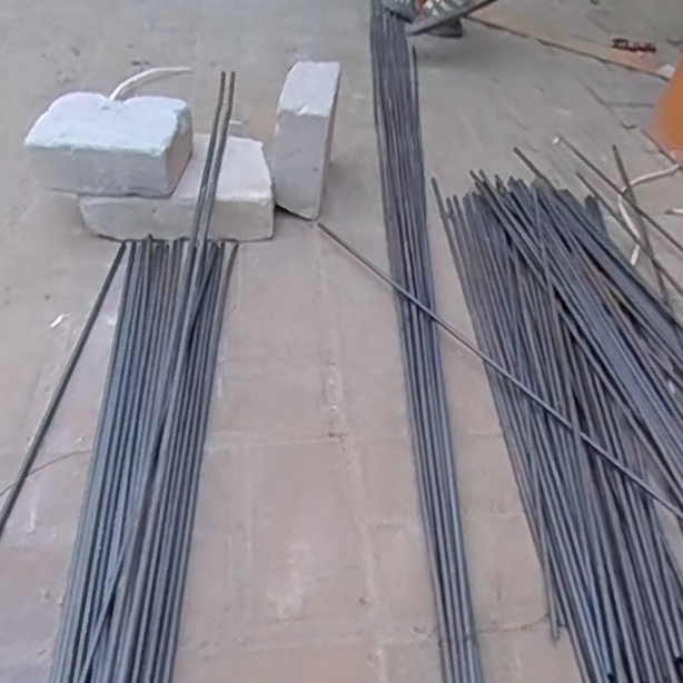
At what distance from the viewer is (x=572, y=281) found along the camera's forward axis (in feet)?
3.00

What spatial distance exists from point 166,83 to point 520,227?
0.84 m

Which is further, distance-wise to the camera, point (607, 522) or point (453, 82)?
point (453, 82)

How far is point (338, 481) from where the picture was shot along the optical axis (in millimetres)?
686

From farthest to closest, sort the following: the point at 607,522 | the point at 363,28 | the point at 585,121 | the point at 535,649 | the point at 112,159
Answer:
the point at 363,28 → the point at 585,121 → the point at 112,159 → the point at 607,522 → the point at 535,649

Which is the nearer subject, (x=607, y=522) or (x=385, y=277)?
(x=607, y=522)

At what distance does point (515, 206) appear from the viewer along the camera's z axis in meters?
1.07

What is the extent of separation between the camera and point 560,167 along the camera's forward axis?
1.21 meters

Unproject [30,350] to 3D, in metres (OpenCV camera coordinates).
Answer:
(-0.368, 0.011, 0.811)

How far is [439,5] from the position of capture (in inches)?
59.32

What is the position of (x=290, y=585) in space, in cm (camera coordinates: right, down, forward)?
(-4.4, 21.3, 59.6)

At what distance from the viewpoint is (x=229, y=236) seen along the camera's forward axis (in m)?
0.99

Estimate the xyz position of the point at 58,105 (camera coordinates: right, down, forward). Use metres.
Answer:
(-0.393, -0.329, 0.951)

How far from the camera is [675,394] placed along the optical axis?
2.549ft

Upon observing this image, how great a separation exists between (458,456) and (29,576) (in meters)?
0.42

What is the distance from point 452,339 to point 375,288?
0.14 metres

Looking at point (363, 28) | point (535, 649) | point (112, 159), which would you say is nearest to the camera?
point (535, 649)

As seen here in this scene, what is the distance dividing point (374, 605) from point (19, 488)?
1.173 feet

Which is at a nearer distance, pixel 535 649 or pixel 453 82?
pixel 535 649

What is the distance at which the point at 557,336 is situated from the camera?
841 mm

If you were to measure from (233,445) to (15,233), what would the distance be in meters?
0.51

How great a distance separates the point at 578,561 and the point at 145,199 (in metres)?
0.70

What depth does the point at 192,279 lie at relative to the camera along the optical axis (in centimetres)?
91.3
